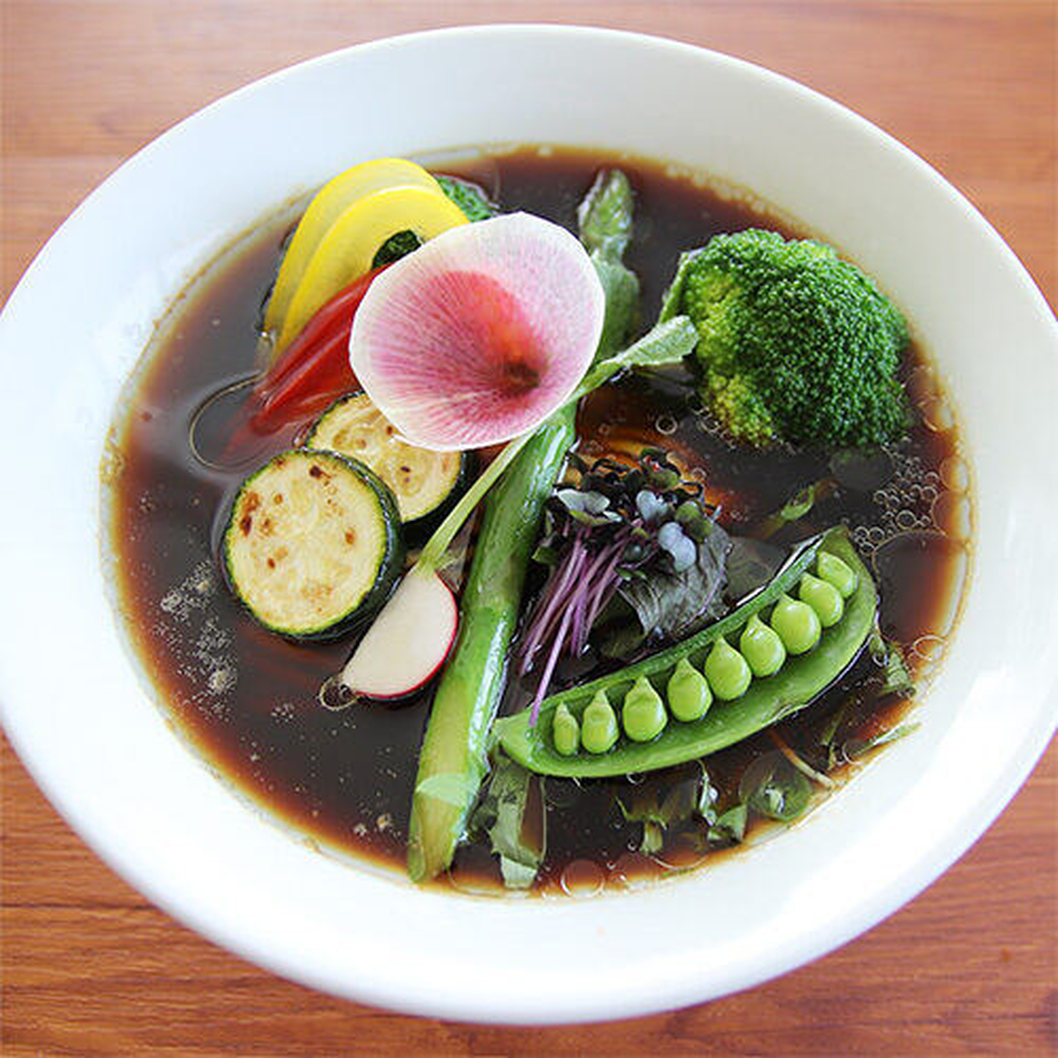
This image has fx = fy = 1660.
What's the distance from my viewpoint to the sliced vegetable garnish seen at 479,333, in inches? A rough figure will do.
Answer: 13
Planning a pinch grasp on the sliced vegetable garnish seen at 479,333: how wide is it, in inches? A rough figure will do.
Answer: 2
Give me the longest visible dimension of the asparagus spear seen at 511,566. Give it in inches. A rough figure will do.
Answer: 6
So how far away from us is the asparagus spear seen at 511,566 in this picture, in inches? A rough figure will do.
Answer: 13
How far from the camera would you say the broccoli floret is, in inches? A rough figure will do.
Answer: 14
